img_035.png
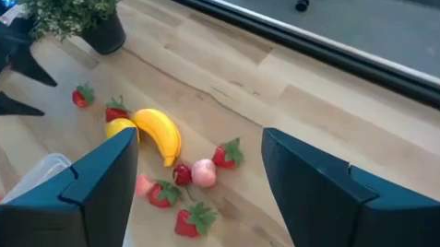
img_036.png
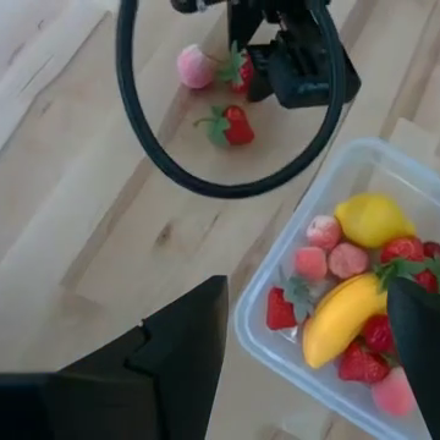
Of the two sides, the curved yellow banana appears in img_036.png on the right.
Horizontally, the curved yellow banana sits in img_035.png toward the left.
